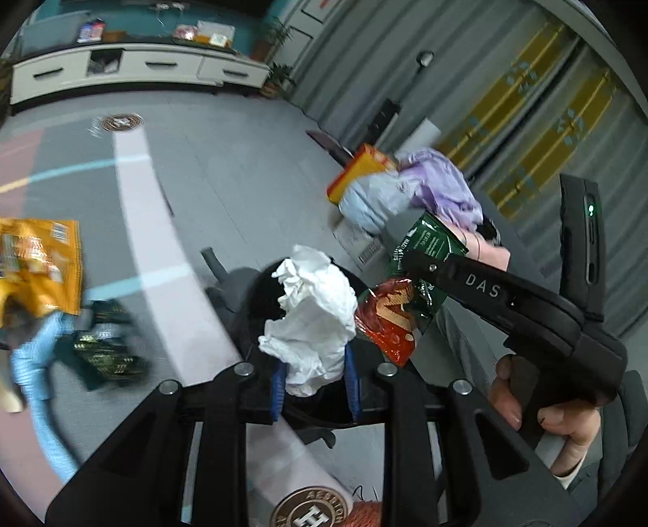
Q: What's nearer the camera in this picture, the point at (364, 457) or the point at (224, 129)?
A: The point at (364, 457).
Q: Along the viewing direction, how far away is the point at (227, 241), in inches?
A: 32.1in.
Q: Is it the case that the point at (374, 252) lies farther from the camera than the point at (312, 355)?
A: Yes.
